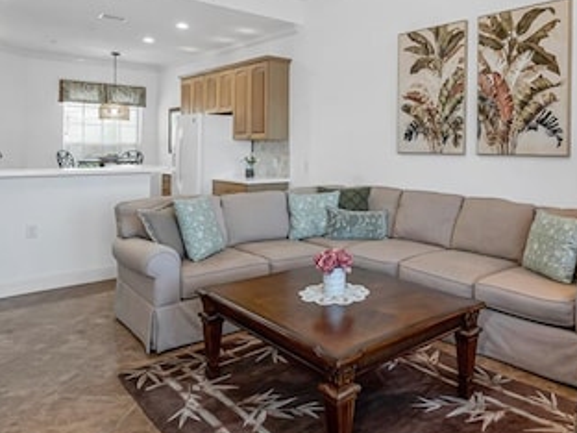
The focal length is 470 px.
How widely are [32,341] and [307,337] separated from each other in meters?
2.30

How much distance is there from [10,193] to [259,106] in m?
2.59

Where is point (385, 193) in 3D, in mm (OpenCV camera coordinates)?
(928, -221, 4309)

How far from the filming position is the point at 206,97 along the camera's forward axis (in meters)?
7.00

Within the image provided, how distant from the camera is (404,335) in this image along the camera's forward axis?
211 cm

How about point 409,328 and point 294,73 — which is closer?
point 409,328

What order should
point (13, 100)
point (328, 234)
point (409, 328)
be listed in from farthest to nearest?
1. point (13, 100)
2. point (328, 234)
3. point (409, 328)

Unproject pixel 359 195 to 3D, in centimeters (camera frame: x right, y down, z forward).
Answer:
(69, -21, 435)

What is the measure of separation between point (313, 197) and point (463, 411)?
240cm

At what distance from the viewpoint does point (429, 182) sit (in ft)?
13.7

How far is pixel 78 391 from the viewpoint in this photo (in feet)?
9.47

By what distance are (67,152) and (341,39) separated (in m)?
4.97

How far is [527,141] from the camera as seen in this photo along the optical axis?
328 centimetres

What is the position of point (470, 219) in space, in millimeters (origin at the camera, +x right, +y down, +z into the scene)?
(1441, 22, 3525)

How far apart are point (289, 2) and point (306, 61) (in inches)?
26.7

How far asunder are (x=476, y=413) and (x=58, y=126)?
7.68 metres

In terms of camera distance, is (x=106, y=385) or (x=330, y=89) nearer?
(x=106, y=385)

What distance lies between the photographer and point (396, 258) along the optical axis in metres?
3.44

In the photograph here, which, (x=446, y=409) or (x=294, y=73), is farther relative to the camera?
(x=294, y=73)

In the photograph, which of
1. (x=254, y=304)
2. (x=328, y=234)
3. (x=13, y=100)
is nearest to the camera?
(x=254, y=304)

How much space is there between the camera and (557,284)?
2.63 meters

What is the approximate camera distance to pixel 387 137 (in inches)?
179

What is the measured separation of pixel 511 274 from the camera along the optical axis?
285cm
